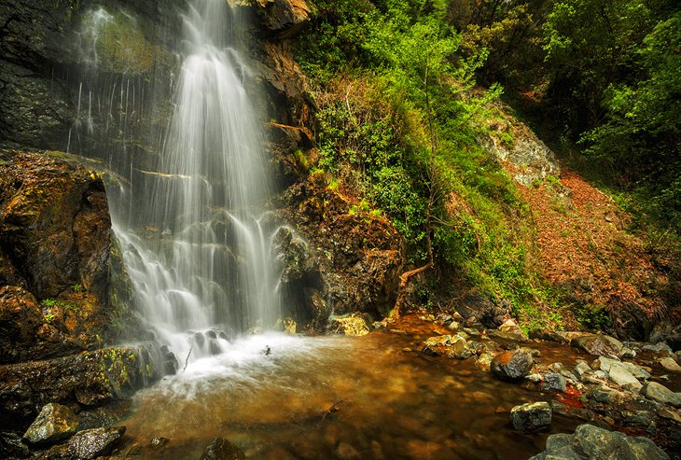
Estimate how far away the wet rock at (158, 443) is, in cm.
337.7
